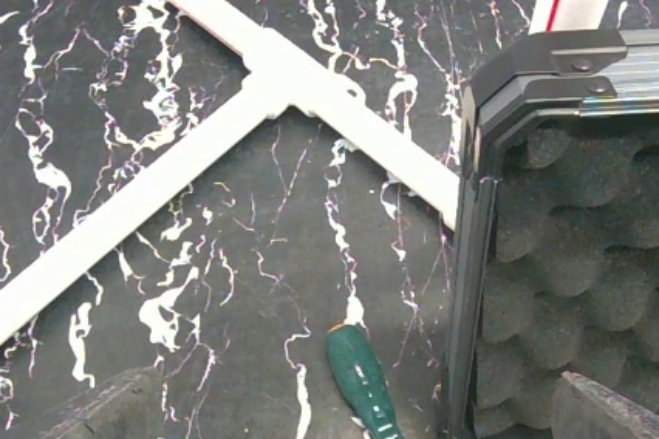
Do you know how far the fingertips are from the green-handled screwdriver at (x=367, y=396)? 0.248 m
